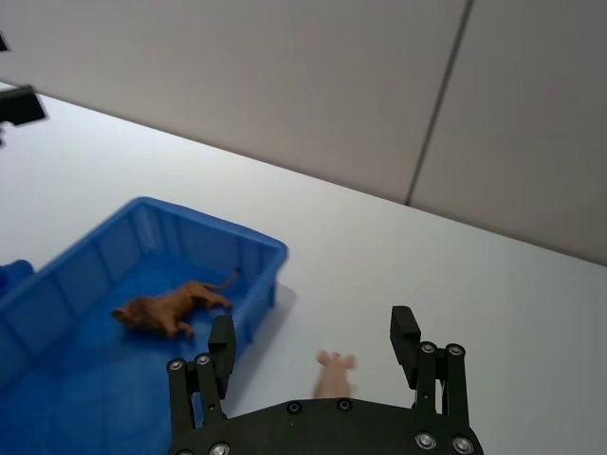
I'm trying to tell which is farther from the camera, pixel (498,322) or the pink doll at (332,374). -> pixel (498,322)
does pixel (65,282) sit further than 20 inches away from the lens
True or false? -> false
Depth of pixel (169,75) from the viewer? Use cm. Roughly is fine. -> 60 centimetres
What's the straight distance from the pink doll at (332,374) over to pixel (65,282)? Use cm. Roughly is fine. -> 24 centimetres
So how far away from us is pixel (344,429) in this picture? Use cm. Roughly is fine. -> 10 centimetres
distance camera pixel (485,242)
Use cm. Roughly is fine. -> 49 centimetres
